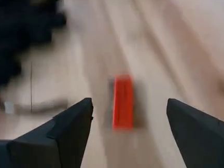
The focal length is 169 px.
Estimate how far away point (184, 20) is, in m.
0.201
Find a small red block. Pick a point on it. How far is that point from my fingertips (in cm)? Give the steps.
Where the fingertips would meet: at (129, 105), depth ≈ 11.0 cm
Small red block: at (123, 101), depth ≈ 15.8 cm
Forward = object depth - fingertip depth = 15.8 - 11.0 = 4.8 cm
Right of the fingertips ≈ -0.1 cm
Down from the fingertips ≈ 0.5 cm
Total distance = sqrt(forward^2 + right^2 + down^2) = sqrt(4.8^2 + (-0.1)^2 + 0.5^2) = 4.8 cm
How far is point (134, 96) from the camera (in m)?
0.163
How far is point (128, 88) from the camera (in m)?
0.163
